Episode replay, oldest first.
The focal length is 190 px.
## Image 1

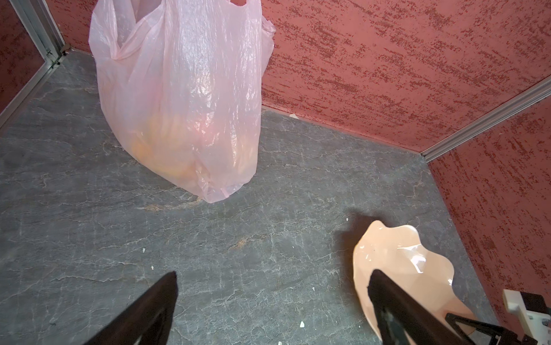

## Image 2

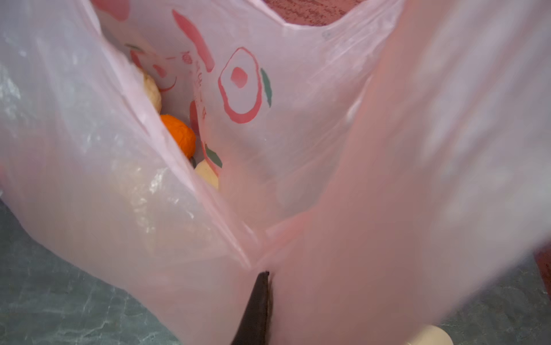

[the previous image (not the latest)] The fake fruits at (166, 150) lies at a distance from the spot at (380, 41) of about 48.9 cm.
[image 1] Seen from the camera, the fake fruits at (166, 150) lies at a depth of 28.7 cm.
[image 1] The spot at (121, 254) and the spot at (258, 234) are 21.9 cm apart.
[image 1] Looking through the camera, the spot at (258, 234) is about 38.3 cm away.
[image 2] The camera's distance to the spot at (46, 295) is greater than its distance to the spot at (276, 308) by 11.9 cm.
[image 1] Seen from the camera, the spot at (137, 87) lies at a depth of 25.4 cm.
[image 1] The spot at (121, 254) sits 29.2 cm from the camera.
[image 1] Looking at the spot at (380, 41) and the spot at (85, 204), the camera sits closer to the spot at (85, 204).
